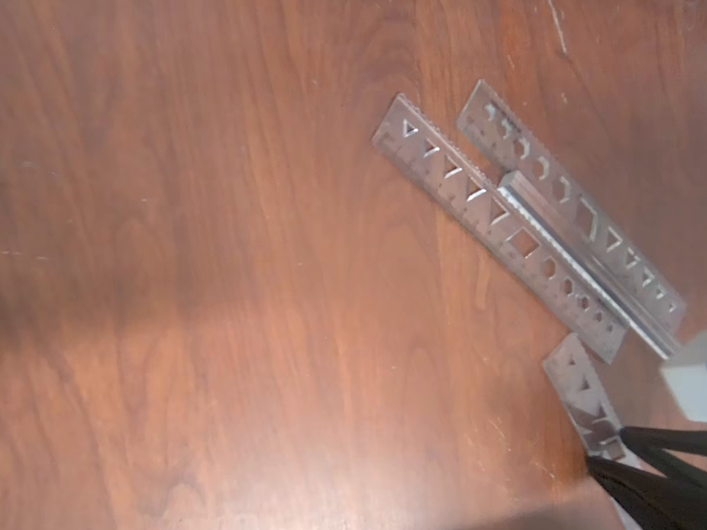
depth at the wavy-edged stencil ruler @ (486, 207) (millimeters): 230
required jaw opening for the wavy-edged stencil ruler @ (486, 207) (millimeters): 34
